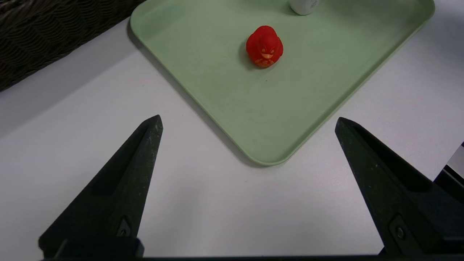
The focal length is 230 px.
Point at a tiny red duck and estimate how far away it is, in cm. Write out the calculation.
Pixel: (265, 47)
Edges: (254, 32), (274, 63)
Span in the image = √((274 - 254)² + (63 - 32)²) = 37 px
Actual span ≈ 4.5 cm
Depth = focal length · actual span / span in the image = 230 · 4.5 / 37 = 28.0 cm
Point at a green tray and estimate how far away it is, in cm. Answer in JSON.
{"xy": [269, 105], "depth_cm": 28.8}
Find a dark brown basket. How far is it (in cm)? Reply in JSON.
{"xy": [47, 26], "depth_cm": 22.7}
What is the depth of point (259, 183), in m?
0.26
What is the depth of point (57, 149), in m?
0.25
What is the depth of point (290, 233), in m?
0.25
